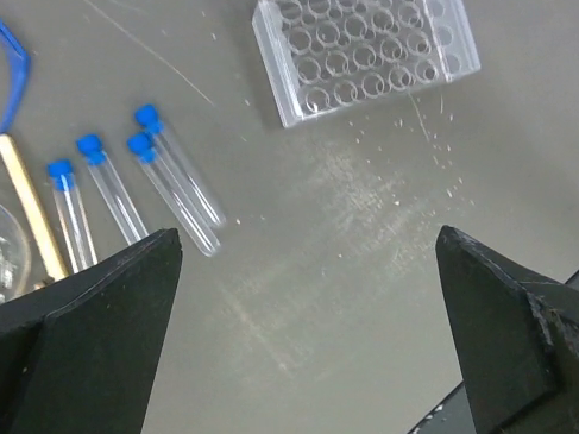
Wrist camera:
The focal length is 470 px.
### Measure the gap from the fingertips to the wooden stick. Use millimeters. Return JSON.
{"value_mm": 210}

